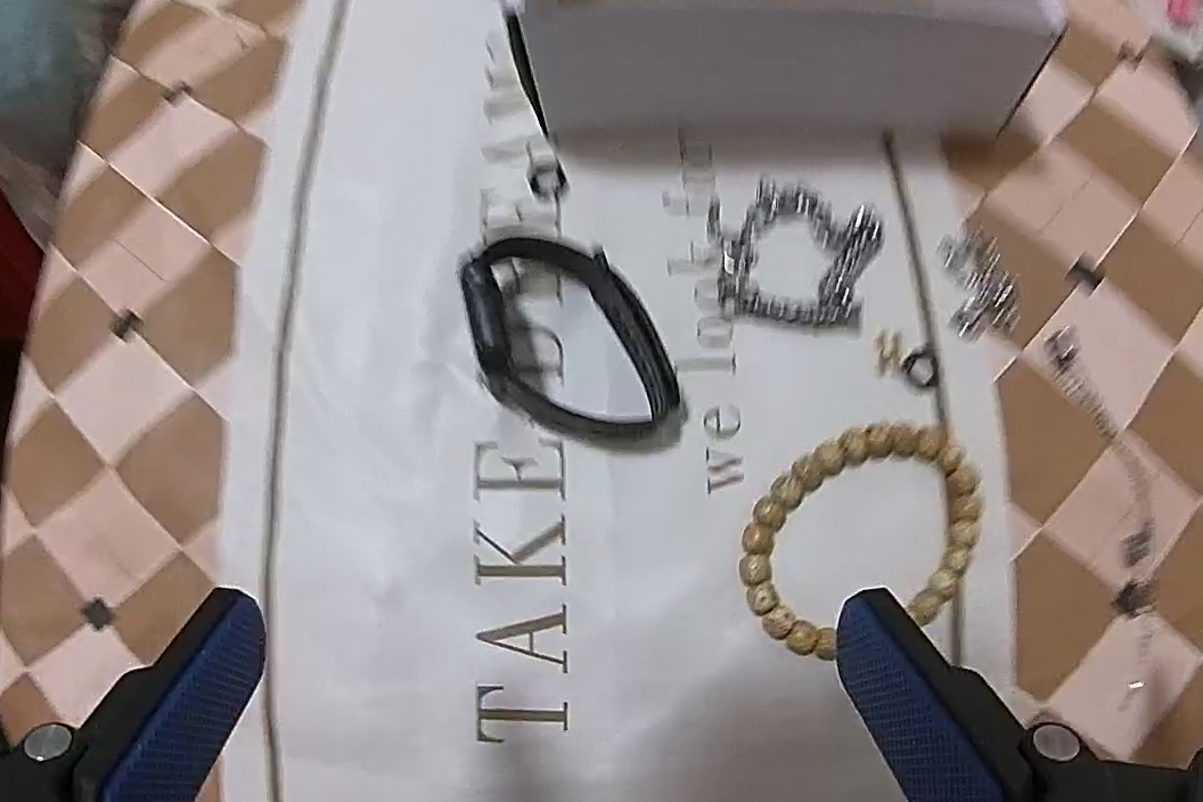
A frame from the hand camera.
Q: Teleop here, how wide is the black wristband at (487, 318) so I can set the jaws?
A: 54 mm
